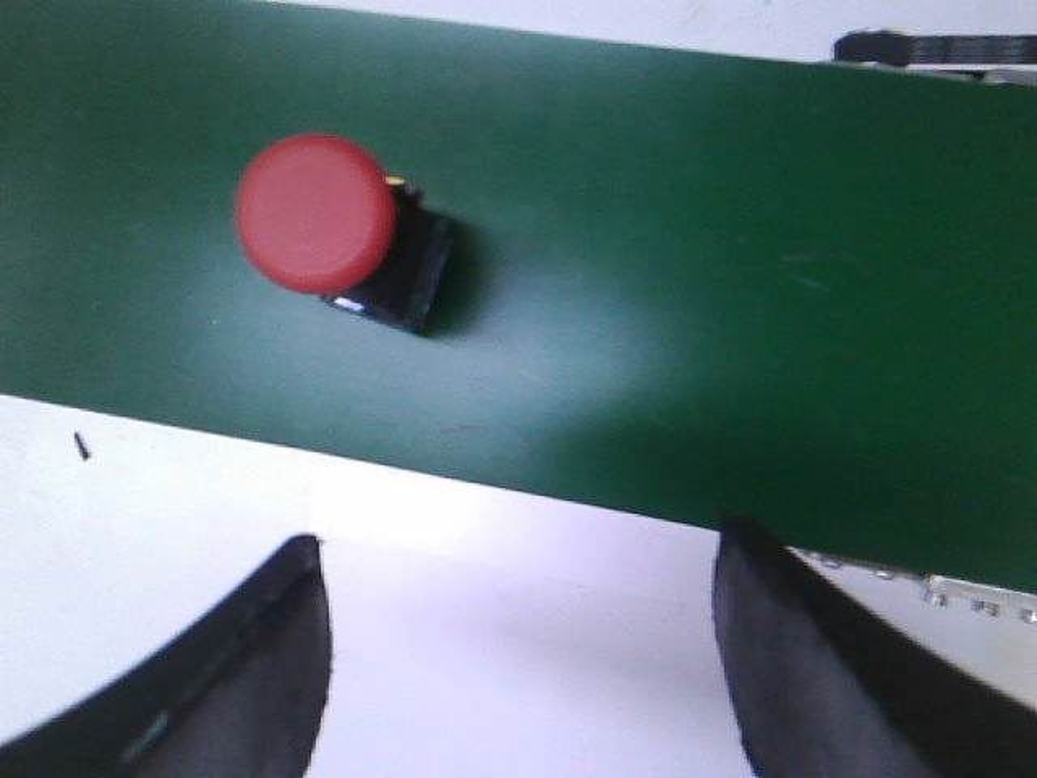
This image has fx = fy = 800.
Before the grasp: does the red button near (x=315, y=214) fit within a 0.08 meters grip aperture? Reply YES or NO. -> YES
